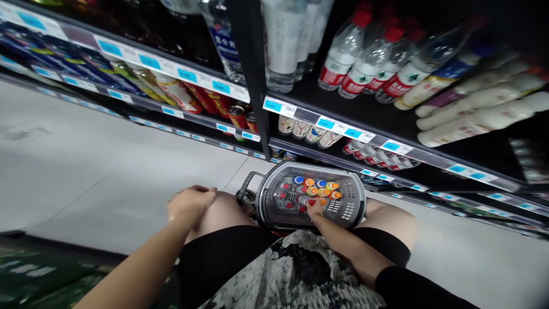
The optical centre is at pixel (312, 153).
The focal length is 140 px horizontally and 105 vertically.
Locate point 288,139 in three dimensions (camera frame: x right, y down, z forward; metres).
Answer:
(-0.110, -0.084, 0.620)

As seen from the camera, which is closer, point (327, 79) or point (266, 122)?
point (327, 79)

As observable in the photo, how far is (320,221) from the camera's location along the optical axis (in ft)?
1.584

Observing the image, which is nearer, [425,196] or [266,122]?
[266,122]

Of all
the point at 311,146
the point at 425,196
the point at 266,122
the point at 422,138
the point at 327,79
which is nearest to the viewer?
the point at 327,79

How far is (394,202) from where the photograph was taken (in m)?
1.110

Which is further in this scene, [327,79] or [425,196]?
[425,196]

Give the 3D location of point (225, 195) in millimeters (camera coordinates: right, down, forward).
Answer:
(-281, 183, 440)

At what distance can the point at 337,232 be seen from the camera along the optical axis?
1.299 feet

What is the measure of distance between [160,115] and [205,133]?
0.909 ft

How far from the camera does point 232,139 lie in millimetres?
865

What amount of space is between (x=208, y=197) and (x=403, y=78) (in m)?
0.644

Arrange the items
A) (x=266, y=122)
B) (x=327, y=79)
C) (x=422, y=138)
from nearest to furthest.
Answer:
(x=327, y=79)
(x=422, y=138)
(x=266, y=122)

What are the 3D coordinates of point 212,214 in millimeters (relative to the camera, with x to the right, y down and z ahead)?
(-268, 217, 362)

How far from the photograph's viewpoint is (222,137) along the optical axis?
85.1cm

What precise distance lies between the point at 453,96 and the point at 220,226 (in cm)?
75.5

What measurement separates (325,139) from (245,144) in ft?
1.946

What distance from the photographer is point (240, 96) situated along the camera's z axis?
0.326 meters

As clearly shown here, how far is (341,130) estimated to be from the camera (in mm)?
359

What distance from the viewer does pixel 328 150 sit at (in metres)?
0.642

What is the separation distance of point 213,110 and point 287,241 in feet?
2.124

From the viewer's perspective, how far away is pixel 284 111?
0.339 m

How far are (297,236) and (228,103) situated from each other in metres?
0.621
